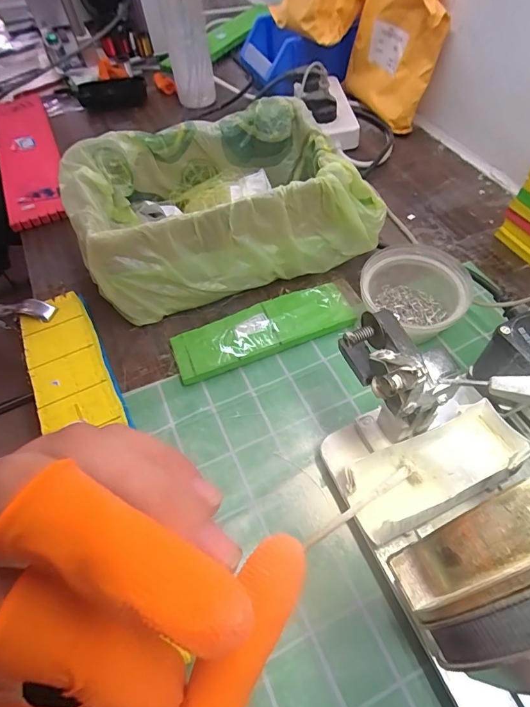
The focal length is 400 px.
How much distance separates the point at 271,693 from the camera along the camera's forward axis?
0.778ft

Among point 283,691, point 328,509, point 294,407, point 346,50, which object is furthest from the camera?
point 346,50

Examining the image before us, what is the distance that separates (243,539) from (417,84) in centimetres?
60.0

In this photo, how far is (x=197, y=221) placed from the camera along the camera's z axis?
1.178ft

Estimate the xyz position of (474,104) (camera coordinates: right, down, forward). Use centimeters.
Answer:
(27.7, -32.7, 52.7)

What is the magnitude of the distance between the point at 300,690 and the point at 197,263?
0.345 meters

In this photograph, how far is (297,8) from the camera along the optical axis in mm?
582

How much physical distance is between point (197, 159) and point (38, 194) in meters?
0.245

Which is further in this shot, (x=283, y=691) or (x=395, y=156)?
(x=395, y=156)

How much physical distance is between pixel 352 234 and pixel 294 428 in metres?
0.207

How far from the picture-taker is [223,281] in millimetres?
407

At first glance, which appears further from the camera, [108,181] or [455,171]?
[455,171]

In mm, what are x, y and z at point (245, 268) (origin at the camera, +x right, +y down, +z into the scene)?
(-18, -84, 402)

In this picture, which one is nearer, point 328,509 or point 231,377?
point 328,509

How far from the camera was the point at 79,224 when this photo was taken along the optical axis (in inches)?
15.08

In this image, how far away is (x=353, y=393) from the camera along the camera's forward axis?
0.355 metres

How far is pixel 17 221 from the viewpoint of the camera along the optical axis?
51.8 cm

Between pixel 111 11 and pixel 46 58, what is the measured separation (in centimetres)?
14.2

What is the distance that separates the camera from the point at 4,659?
83 millimetres

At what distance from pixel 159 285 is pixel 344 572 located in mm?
295

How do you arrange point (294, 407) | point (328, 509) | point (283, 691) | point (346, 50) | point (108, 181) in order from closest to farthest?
1. point (283, 691)
2. point (328, 509)
3. point (294, 407)
4. point (108, 181)
5. point (346, 50)

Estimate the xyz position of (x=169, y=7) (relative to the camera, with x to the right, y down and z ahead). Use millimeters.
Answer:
(-120, -439, 534)

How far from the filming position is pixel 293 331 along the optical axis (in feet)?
1.277
